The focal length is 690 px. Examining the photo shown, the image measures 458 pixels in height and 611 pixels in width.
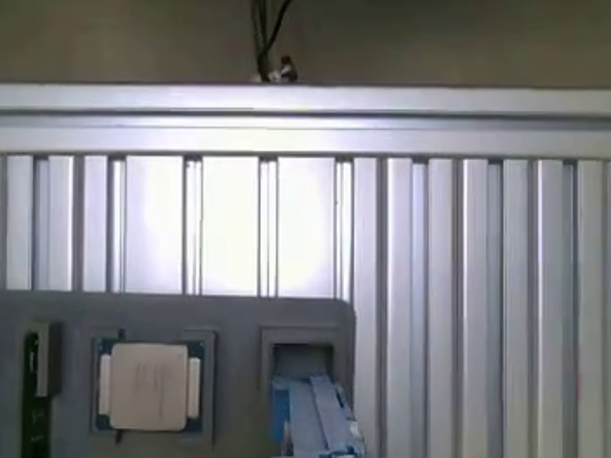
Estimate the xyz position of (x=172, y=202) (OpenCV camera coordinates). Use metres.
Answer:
(-0.069, -0.014, 0.357)

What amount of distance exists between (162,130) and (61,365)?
0.13 metres

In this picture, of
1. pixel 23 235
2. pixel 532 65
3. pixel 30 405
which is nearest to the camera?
pixel 30 405

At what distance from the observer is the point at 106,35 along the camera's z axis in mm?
1215

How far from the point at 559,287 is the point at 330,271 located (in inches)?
4.81

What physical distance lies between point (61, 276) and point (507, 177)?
0.24m

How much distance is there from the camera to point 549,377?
1.182 ft

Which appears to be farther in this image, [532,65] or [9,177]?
[532,65]

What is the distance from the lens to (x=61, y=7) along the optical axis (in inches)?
47.81

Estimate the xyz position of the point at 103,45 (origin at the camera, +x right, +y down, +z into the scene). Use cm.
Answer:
(-35.8, -32.3, 121.3)

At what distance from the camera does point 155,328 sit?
0.34 metres

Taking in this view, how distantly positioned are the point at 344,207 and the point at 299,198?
2.4 cm

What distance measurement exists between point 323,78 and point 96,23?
1.362 ft

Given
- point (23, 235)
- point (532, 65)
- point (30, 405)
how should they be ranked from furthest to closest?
point (532, 65), point (23, 235), point (30, 405)

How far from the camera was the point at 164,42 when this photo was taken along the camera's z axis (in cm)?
121.9

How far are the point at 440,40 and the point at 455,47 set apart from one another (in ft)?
0.10

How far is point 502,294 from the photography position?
36.4 cm

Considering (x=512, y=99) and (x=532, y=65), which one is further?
(x=532, y=65)

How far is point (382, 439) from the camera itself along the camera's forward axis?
13.89 inches

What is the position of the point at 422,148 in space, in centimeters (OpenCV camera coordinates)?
(6.2, -4.2, 36.7)

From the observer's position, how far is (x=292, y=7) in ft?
3.98

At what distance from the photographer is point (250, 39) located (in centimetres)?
122.3

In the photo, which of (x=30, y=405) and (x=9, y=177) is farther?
(x=9, y=177)
